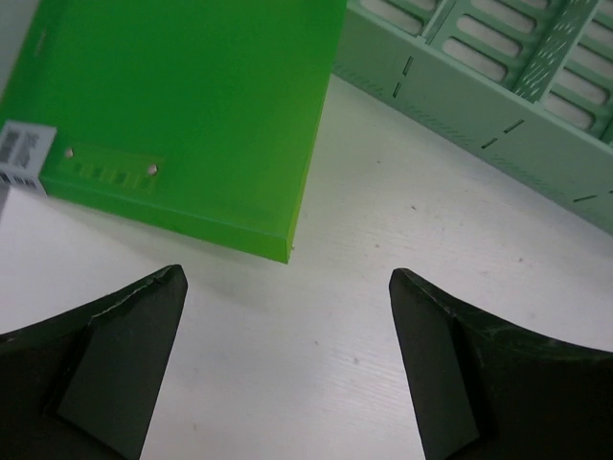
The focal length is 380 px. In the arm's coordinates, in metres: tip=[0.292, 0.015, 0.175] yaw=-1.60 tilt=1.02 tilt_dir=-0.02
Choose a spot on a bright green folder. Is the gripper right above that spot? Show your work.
Bright green folder: pixel (182, 106)
Where the gripper would land: (296, 279)
Error right in the image ~ -0.077 m
Error up in the image ~ 0.117 m
Image right, in the arm's axes = (cos(yaw), sin(yaw)) = (cos(-1.60), sin(-1.60)) = (-0.029, -1.000)
Image up, in the arm's axes = (-sin(yaw), cos(yaw)) = (1.000, -0.029)
Move = error right * image right + error up * image up = -0.077 * (-0.029, -1.000) + 0.117 * (1.000, -0.029) = (0.119, 0.074) m
Goal = tip + move = (0.292, 0.015) + (0.119, 0.074) = (0.411, 0.089) m
Length of the move = sqrt(0.119**2 + 0.074**2) = 0.140 m
Lined up (within 0.02 m)? 0.140 >= 0.02, so no
